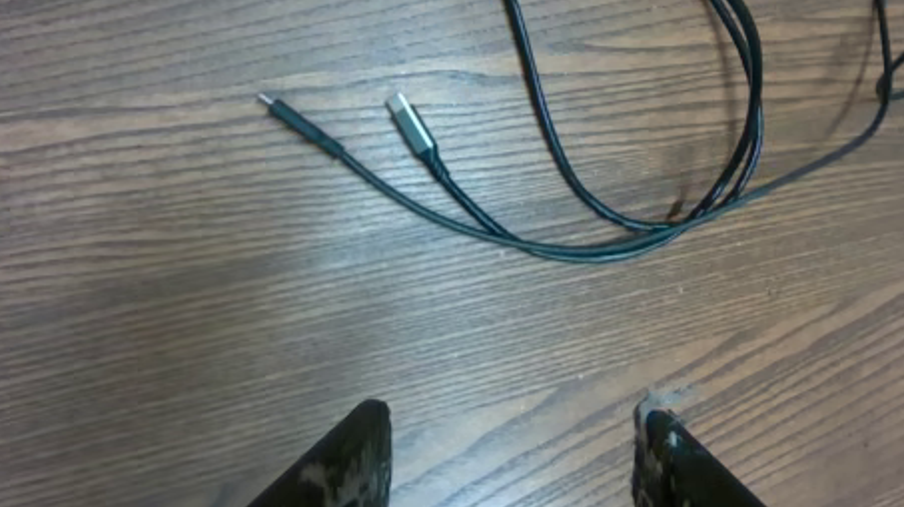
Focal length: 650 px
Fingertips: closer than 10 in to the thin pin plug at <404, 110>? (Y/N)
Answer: Y
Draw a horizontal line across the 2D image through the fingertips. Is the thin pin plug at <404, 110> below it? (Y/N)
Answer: N
